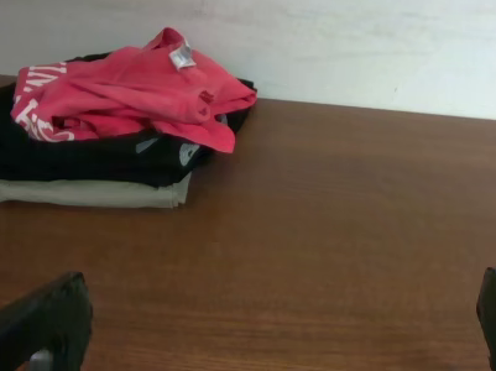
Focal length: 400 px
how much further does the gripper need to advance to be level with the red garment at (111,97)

30.9 centimeters

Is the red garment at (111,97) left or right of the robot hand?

left

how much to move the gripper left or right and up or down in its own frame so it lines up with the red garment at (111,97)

17.5 centimeters to the left and 5.6 centimeters down

